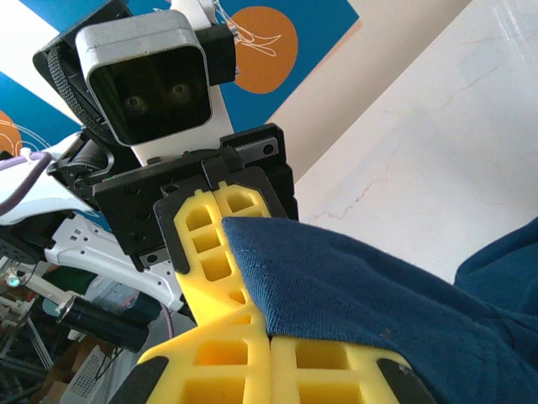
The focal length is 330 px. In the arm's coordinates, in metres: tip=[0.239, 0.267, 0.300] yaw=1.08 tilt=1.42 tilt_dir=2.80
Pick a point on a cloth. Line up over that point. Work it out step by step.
Cloth: at (379, 285)
Spot straight below the gripper: below the picture
Error right in the picture ≈ 0.026 m
Error up in the picture ≈ 0.009 m
Picture right, in the arm's axes = (cos(yaw), sin(yaw)) = (cos(1.08), sin(1.08)) = (0.471, 0.882)
Picture up, in the arm's axes = (-sin(yaw), cos(yaw)) = (-0.882, 0.471)
Move = error right * picture right + error up * picture up = 0.026 * (0.471, 0.882) + 0.009 * (-0.882, 0.471) = (0.004, 0.027) m
Goal = tip + move = (0.239, 0.267) + (0.004, 0.027) = (0.243, 0.294) m
Distance to move = sqrt(0.004^2 + 0.027^2) = 0.027 m
Lined up before the move (within 0.02 m)? 0.027 >= 0.02, so no
